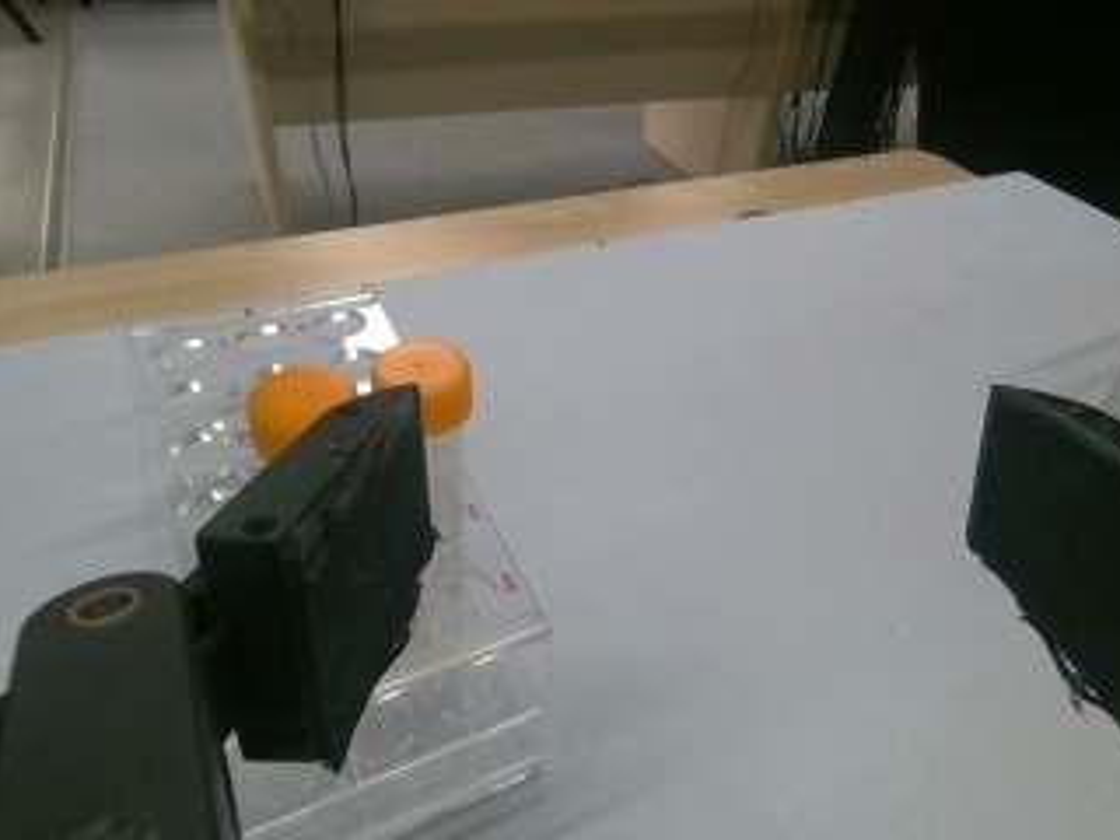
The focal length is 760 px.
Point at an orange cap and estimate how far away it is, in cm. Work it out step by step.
Pixel: (418, 362)
Edges: (392, 348), (466, 412)
Apparent size = sqrt((466 - 392)^2 + (412 - 348)^2) = 98 px
Real size: about 2.1 cm
Depth = focal length * real size / apparent size = 760 * 2.1 / 98 = 16.3 cm
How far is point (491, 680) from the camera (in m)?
0.190
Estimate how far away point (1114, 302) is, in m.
0.473
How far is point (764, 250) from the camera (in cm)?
47.6
